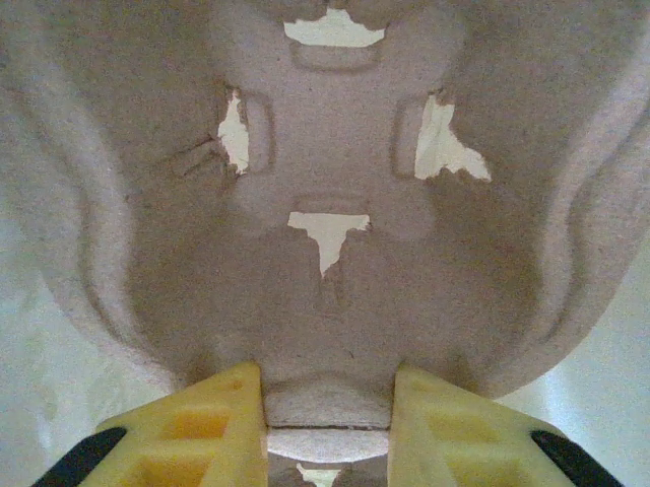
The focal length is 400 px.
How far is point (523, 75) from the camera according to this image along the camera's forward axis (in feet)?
0.224

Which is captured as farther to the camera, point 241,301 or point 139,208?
point 241,301

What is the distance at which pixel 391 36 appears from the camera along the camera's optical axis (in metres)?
0.091

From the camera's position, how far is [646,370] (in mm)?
272

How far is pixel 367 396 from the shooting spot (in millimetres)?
83

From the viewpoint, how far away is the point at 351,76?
98 mm

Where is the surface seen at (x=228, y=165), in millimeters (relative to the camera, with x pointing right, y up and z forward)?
(-24, 20, 101)

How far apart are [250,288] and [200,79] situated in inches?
1.94

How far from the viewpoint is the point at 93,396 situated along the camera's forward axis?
325mm

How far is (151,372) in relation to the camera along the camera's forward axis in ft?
0.274

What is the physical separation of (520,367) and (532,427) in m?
0.017

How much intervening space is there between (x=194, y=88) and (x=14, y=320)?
12.83 inches

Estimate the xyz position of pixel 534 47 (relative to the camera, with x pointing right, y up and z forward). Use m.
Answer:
(0.035, 0.032, 0.065)

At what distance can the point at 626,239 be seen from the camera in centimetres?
6.6

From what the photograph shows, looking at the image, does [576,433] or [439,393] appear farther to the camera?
[576,433]

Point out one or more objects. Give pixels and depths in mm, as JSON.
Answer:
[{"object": "brown moulded-pulp cup carrier", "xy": [325, 152], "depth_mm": 106}]

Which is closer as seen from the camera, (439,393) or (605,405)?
(439,393)

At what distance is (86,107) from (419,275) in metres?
0.079
